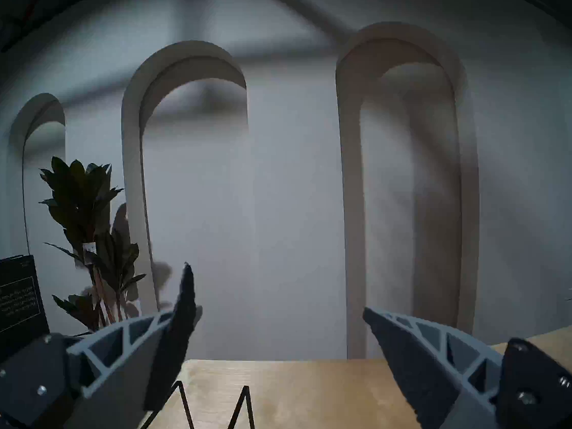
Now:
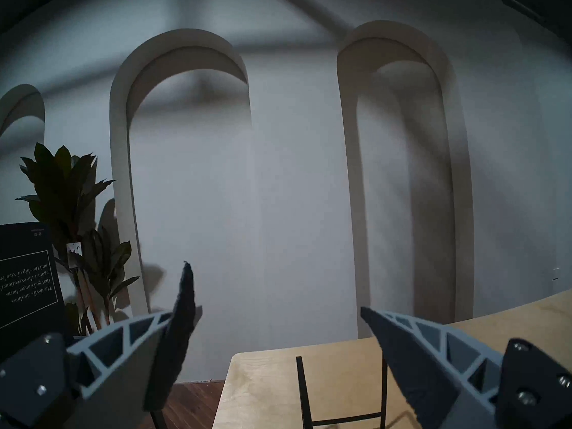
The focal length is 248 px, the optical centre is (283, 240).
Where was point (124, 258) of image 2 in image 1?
[132, 258]
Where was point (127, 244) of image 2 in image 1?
[135, 245]
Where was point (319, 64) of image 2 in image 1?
[318, 71]
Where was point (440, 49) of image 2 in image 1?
[451, 50]
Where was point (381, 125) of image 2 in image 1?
[385, 131]
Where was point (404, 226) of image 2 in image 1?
[406, 237]
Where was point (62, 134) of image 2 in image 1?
[81, 143]
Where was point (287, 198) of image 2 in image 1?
[281, 207]
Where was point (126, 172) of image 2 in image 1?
[139, 177]
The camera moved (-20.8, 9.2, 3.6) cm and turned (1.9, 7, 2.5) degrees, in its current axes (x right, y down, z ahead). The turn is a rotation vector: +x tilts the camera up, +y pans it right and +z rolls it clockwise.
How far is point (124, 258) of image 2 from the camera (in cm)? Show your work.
In image 1: (132, 258)
Lens distortion: too large to triangulate
Depth by eye ≈ 125.6 cm
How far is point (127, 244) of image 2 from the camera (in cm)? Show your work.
In image 1: (135, 245)
Lens distortion: too large to triangulate
Depth by eye ≈ 122.0 cm
